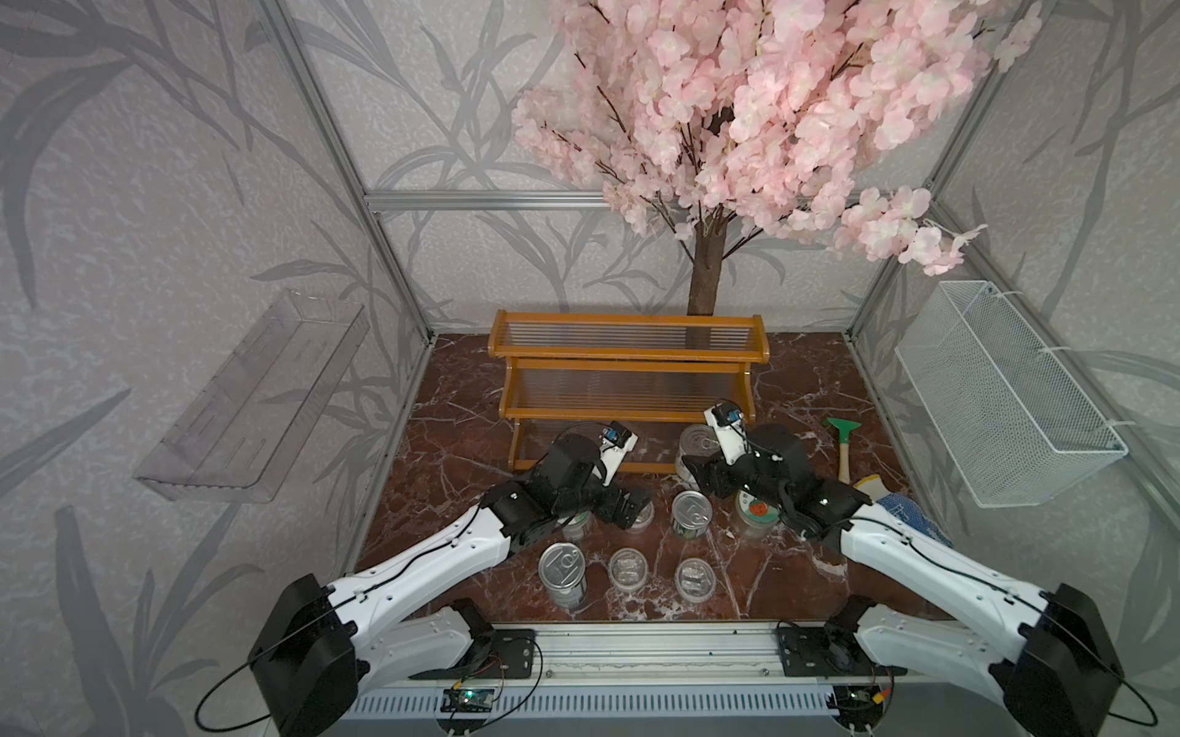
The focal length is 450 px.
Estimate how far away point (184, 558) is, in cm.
59.3
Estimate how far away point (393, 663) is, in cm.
51.1
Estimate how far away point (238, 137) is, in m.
0.675
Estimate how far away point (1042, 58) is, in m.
0.726
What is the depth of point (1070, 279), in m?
0.686
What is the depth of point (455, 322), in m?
1.251
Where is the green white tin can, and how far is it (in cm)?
(563, 567), 73.5 cm
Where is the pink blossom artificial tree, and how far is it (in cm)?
(753, 118), 46.7 cm
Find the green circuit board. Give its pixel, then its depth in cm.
(480, 696), 72.1 cm
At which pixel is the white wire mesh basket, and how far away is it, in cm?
(1015, 418), 63.0 cm
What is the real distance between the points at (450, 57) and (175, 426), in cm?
70.0
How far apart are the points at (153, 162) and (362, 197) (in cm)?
40.0
